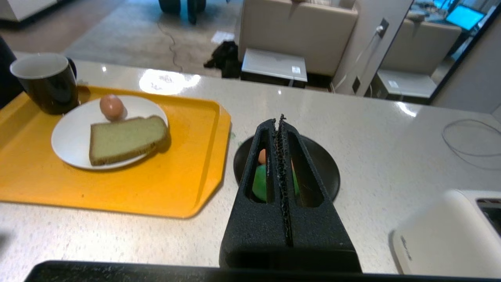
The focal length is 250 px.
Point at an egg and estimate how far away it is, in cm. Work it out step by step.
Location: (112, 107)
Edges: (106, 95), (118, 119)
Apparent size = sqrt((118 - 106)^2 + (119 - 95)^2) = 27 px
Physical size ≈ 5.2 cm
Depth = focal length * physical size / apparent size = 250 * 5.2 / 27 = 48.1 cm
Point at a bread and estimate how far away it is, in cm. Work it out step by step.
Location: (124, 139)
Edges: (90, 145), (167, 134)
Apparent size = sqrt((167 - 90)^2 + (145 - 134)^2) = 78 px
Physical size ≈ 13.1 cm
Depth = focal length * physical size / apparent size = 250 * 13.1 / 78 = 42.0 cm
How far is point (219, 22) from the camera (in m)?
2.90
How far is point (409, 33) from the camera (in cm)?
186.4
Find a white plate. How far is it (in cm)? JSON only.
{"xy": [70, 140], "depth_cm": 45.3}
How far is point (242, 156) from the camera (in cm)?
48.1
